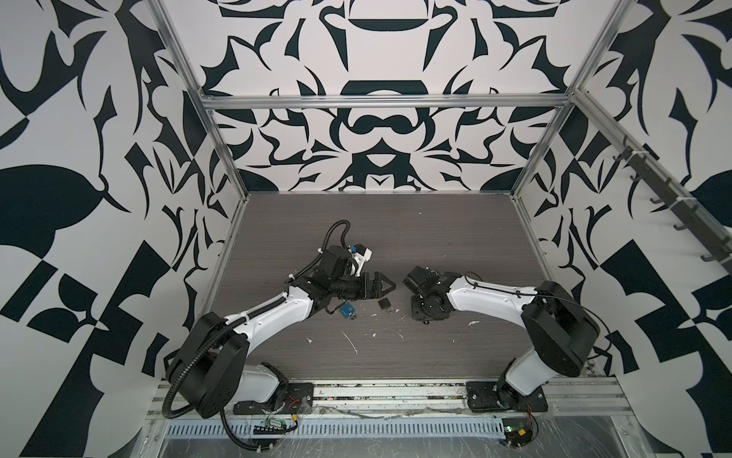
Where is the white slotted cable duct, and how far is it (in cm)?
(305, 428), 71.8 cm
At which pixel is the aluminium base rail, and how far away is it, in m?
(329, 398), 0.767 m
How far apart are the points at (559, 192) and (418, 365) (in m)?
0.764
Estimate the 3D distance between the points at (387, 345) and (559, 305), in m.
0.492
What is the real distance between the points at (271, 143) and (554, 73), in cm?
98.6
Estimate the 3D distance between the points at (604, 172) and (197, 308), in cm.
132.3
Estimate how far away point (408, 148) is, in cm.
112.4
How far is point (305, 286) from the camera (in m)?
0.634
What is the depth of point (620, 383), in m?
0.783
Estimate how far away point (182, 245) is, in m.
0.887
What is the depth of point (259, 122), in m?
1.031
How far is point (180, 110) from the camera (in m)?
0.889
